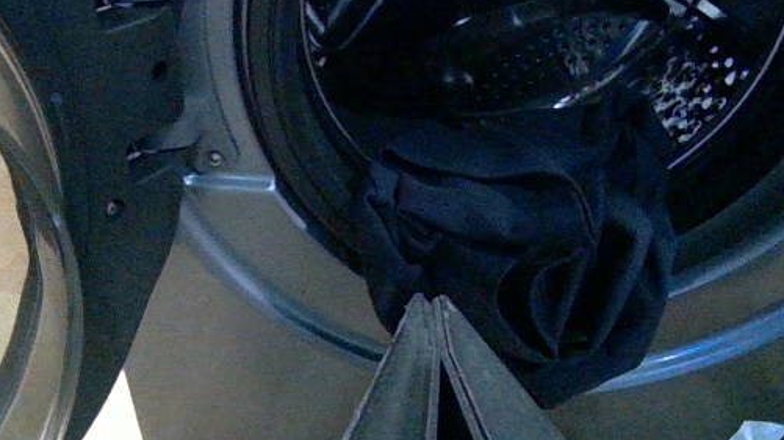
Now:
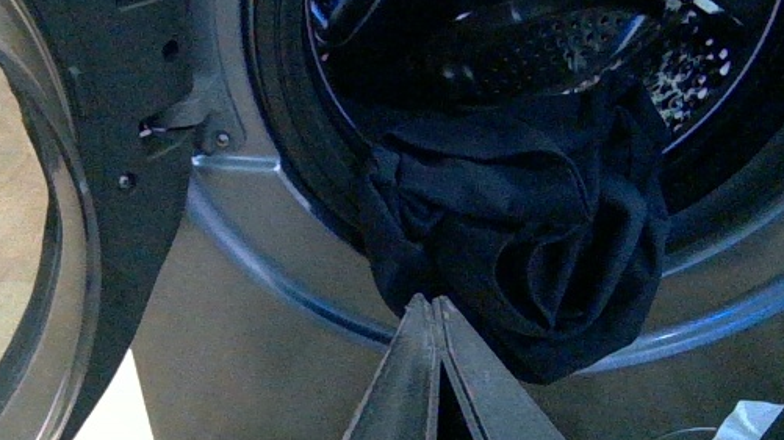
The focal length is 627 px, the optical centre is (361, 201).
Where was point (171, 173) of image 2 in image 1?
[161, 197]
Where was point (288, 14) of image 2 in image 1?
[283, 26]
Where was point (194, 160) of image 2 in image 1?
[186, 180]
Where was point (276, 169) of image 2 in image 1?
[270, 189]
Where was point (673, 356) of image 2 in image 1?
[678, 376]
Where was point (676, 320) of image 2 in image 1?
[682, 340]
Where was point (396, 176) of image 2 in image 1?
[395, 196]
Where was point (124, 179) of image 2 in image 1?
[111, 206]
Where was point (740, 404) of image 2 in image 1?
[745, 424]
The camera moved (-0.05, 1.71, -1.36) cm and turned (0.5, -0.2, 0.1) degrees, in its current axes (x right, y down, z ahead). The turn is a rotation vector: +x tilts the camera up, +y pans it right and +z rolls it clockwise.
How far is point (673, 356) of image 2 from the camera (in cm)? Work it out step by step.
In image 1: (678, 376)
Lens distortion: small
Corrected for the turn = (678, 376) rotated by (-0.5, 0.2, -0.1) degrees = (682, 382)
Disparity in y = 382 - 356 = 26 px
Pixels from centre = 382 - 201 = 181 px
Depth = (focal length * move down - pixels from centre * move ahead) / disparity = (627 * 1.71 - 181 * (-1.36)) / 26 = (1072.17 - (-246.16)) / 26 = 1318.33 / 26 = 50.7 cm
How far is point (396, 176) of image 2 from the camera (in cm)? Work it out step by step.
In image 1: (395, 196)
Lens distortion: small
Corrected for the turn = (395, 196) rotated by (-0.5, 0.2, -0.1) degrees = (397, 201)
Disparity in y = 201 - 176 = 25 px
Pixels from centre = 201 - 201 = 0 px
Depth = (focal length * move down - pixels from centre * move ahead) / disparity = (627 * 1.71 - 0 * (-1.36)) / 25 = (1072.17 - 0) / 25 = 1072.17 / 25 = 42.9 cm
